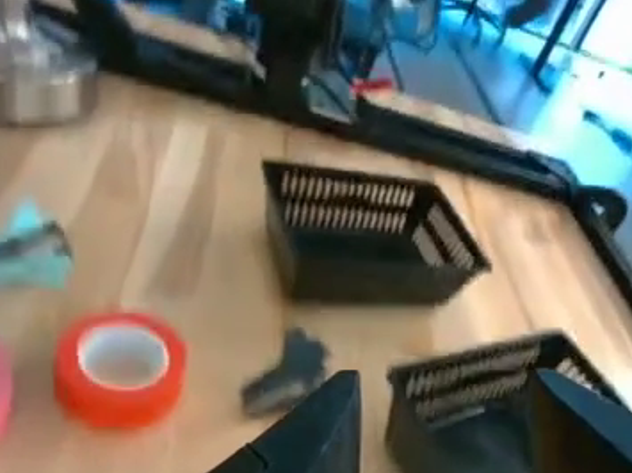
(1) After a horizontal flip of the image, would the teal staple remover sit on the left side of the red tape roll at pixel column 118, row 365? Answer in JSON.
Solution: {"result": "no"}
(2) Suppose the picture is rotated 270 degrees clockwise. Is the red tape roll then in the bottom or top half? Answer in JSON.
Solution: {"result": "bottom"}
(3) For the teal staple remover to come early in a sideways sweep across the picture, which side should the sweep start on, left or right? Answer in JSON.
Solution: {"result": "left"}
